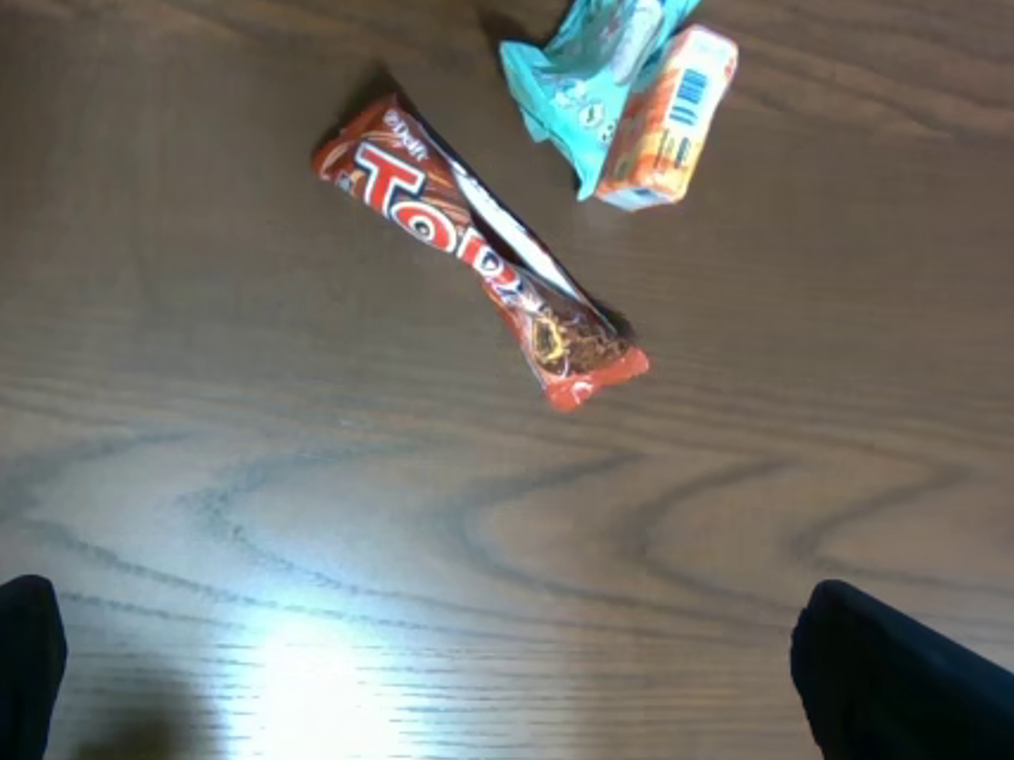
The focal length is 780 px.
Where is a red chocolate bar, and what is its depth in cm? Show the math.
Position in the image: (383, 160)
Endpoints: (347, 123), (601, 386)
Size in the image = sqrt((601 - 347)^2 + (386 - 123)^2) = 366 px
Actual size: about 16.6 cm
Depth = focal length * actual size / size in the image = 780 * 16.6 / 366 = 35.4 cm
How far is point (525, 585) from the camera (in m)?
0.381
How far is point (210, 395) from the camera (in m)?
0.354
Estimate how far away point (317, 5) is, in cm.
35.7
